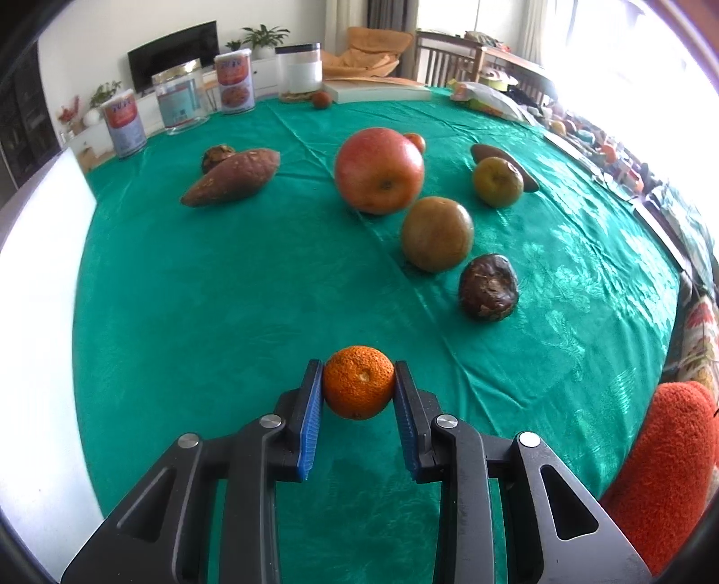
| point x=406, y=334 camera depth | 155mm |
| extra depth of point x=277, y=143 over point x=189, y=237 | 97mm |
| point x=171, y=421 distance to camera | 115mm |
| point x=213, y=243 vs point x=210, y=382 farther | point x=213, y=243 |
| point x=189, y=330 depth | 148mm |
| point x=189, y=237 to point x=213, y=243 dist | 27mm |
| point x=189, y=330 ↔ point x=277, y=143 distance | 252mm |
